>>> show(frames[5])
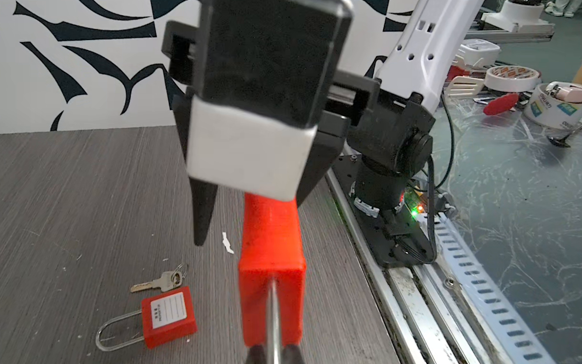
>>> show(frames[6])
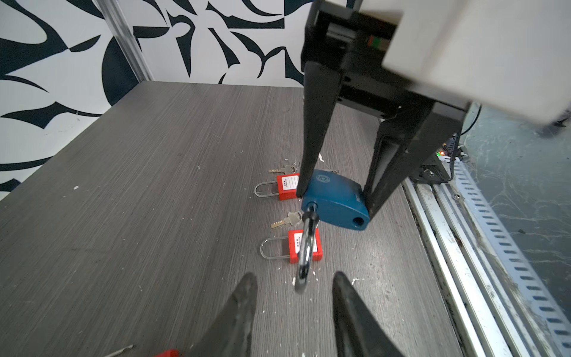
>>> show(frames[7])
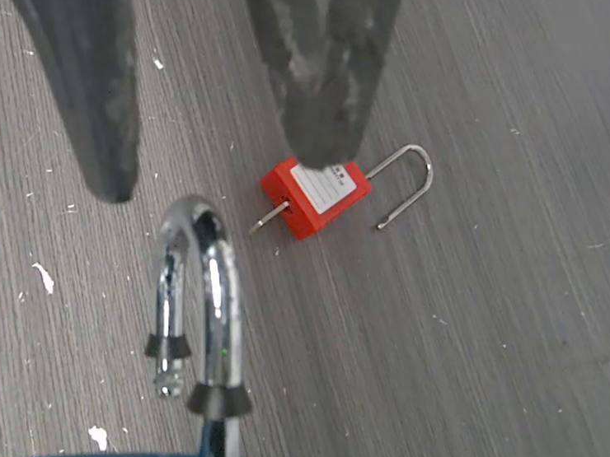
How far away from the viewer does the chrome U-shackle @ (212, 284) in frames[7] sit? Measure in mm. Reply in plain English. 92 millimeters, roughly.
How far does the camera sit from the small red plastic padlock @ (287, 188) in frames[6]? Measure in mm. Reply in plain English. The depth is 343 millimeters.
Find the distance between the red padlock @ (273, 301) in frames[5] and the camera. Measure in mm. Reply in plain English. Around 92 millimeters.
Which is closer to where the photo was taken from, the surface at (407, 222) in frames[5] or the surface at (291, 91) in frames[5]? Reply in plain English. It's the surface at (291, 91) in frames[5].
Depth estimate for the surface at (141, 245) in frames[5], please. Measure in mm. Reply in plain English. It's roughly 371 millimeters from the lens.
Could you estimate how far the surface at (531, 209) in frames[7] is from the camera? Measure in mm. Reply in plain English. Its depth is about 414 millimeters.
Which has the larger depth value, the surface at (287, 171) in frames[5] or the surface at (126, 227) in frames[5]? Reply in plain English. The surface at (126, 227) in frames[5], it's more distant.
